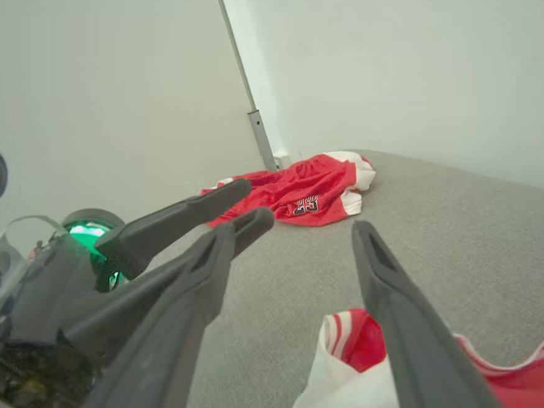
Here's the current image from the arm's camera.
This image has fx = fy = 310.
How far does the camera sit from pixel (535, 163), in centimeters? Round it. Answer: 46
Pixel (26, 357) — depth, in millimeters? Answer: 116
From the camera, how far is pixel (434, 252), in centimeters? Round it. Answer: 32
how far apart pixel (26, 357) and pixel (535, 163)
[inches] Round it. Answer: 25
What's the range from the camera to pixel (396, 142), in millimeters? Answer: 715
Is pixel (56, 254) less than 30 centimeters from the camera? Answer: yes
